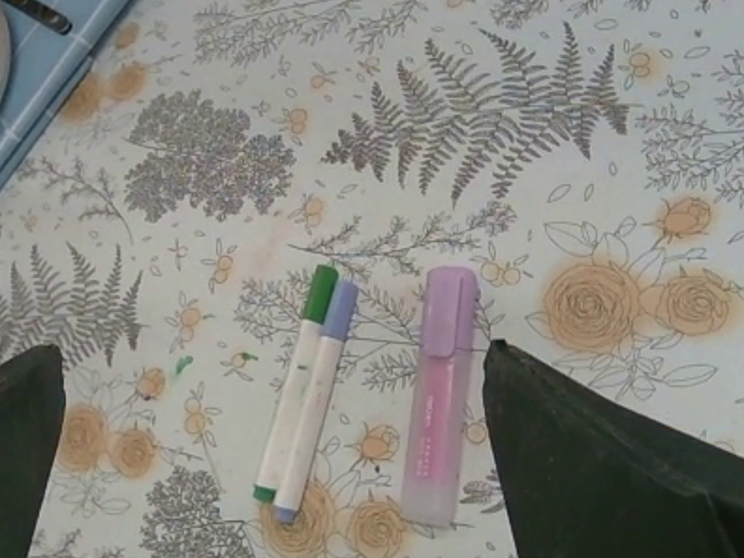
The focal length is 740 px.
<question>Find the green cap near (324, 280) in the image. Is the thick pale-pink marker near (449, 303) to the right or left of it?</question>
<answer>Right.</answer>
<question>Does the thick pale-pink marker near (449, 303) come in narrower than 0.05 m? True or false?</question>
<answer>True.</answer>
